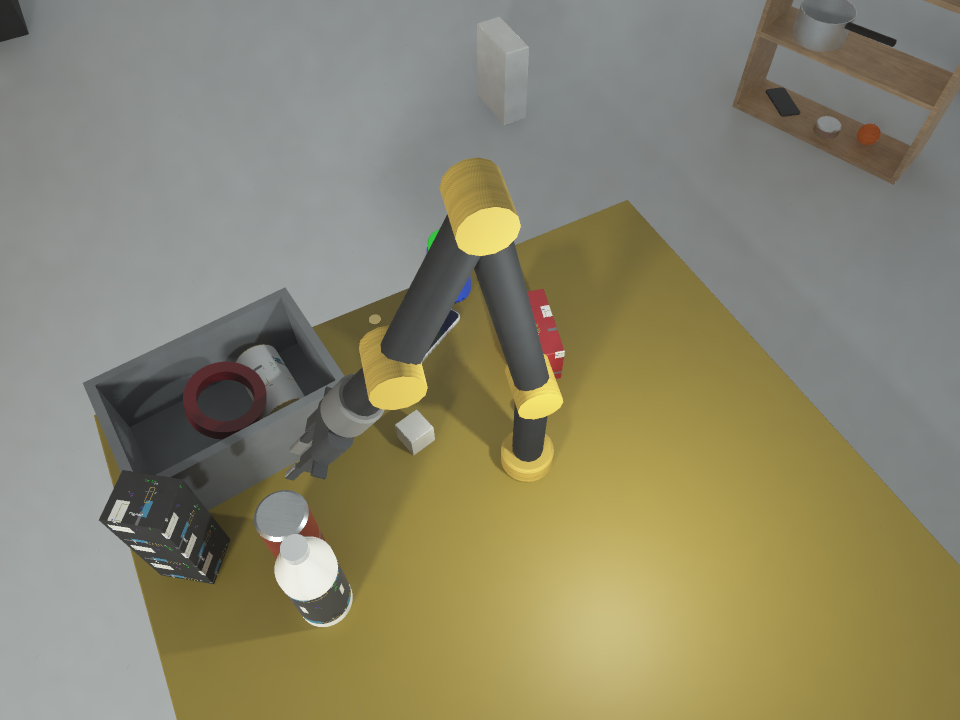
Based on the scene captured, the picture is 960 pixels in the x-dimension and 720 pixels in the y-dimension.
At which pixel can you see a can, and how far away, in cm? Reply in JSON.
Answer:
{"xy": [284, 519], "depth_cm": 89.4}

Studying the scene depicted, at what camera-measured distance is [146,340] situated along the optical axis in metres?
2.12

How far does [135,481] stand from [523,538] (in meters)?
0.49

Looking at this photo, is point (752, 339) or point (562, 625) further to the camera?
point (752, 339)

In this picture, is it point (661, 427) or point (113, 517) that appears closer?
point (113, 517)

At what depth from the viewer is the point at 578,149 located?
100.80 inches

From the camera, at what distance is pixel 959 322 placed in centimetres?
213.3

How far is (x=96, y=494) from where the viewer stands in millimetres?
1858

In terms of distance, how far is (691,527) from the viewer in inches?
39.81

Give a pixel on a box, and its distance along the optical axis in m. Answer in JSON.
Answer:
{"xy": [166, 526], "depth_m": 0.825}

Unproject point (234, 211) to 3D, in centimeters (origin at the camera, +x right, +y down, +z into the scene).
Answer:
(-79.3, -48.0, 240.8)

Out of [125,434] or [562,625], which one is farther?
[125,434]

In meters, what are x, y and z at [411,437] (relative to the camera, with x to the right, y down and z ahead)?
(-0.096, 0.109, 1.048)

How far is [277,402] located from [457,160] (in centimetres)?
167.3

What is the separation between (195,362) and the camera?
1084mm

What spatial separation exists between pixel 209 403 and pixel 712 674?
31.11 inches

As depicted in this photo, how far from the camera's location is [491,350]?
3.864 ft

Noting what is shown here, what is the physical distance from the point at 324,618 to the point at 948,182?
248.8cm

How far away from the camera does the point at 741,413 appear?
43.70 inches
